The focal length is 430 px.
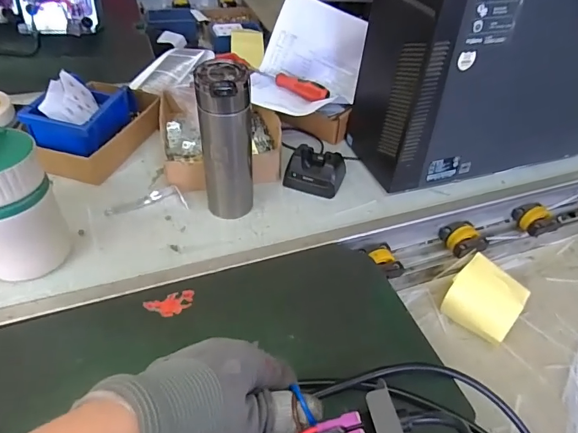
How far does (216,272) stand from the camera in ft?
1.747

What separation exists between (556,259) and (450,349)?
267 mm

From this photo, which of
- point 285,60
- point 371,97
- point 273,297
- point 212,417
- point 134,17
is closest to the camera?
point 212,417

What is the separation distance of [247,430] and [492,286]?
450 mm

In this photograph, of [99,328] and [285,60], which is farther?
[285,60]

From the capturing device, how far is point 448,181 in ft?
2.284

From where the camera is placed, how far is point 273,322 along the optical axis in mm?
484

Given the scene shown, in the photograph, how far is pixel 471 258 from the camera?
61.7cm

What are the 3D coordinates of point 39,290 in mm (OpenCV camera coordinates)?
(-291, 86, 517)

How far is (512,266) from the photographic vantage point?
0.670m

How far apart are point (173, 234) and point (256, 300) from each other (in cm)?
16.3

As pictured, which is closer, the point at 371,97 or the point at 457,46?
the point at 457,46

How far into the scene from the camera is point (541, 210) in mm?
687

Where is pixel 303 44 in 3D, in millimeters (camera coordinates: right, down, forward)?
(28, -328, 810)

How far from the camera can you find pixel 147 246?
1.867ft

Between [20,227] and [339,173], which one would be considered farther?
[339,173]

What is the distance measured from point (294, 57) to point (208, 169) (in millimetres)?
365

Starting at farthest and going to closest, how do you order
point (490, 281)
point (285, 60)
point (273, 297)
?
1. point (285, 60)
2. point (490, 281)
3. point (273, 297)

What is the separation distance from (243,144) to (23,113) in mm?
338

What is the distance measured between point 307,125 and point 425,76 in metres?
0.254

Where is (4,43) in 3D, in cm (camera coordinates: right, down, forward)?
(-64.9, -39.7, 99.7)

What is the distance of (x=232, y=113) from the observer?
52.0 cm

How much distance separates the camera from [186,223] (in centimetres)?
60.6
